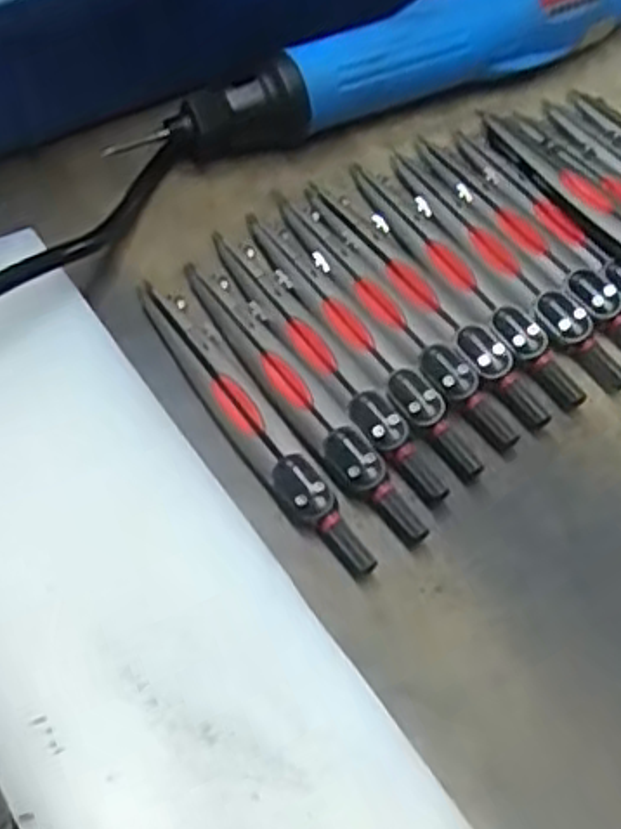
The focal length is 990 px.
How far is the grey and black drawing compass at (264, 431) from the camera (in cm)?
31.4
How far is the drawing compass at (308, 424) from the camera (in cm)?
32.2
